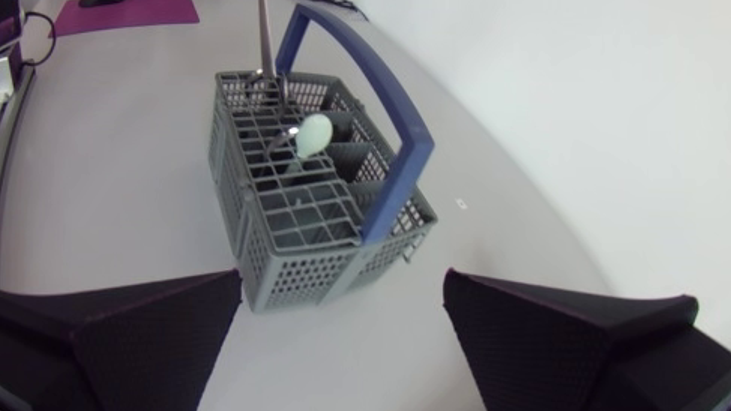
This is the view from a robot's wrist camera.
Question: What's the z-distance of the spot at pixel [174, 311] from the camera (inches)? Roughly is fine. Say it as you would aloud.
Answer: Three inches.

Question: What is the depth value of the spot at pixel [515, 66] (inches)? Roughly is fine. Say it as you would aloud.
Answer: Twenty-six inches.

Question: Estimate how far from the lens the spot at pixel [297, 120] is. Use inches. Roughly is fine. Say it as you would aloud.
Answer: Twelve inches.

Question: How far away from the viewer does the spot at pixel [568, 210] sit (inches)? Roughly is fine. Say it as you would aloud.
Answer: Twenty-five inches.

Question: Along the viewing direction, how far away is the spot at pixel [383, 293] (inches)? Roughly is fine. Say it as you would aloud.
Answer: Fourteen inches.

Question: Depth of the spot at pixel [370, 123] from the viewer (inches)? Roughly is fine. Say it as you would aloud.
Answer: Fourteen inches.

